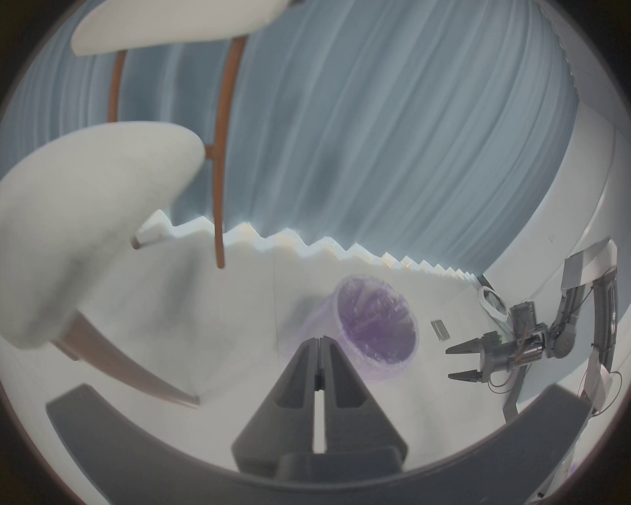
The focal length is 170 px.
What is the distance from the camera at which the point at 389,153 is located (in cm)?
58.7

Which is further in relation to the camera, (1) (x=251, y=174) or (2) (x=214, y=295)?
(1) (x=251, y=174)

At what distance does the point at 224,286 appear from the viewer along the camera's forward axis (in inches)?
20.00

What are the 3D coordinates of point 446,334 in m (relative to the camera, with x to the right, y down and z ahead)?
(0.701, 0.437, 0.726)

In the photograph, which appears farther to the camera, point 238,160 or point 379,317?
point 238,160

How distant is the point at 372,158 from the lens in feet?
2.06

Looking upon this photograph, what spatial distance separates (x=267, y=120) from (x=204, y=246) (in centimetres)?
50.1

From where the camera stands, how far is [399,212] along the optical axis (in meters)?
0.78

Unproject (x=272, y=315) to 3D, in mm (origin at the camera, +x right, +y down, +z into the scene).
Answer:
(-135, 195, 508)

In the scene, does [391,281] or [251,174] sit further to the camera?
[391,281]

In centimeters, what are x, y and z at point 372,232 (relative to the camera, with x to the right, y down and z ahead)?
(30.8, -11.0, 89.1)

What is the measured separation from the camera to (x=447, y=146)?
1.781 ft

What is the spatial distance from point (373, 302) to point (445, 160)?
69.3 cm

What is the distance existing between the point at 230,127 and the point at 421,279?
4.177 ft

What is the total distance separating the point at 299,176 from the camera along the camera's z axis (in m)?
0.60

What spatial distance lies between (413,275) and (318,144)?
951 millimetres

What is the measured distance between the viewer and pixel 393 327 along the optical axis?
385mm

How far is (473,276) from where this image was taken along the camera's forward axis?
149.2cm

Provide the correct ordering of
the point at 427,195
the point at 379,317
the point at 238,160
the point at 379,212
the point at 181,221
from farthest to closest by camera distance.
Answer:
the point at 379,212, the point at 427,195, the point at 181,221, the point at 238,160, the point at 379,317

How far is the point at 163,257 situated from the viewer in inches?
18.35

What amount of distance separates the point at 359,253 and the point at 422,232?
0.39 metres

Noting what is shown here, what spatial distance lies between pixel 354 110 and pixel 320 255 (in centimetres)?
60.9

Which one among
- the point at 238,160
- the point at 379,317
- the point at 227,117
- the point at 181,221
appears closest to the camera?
the point at 227,117
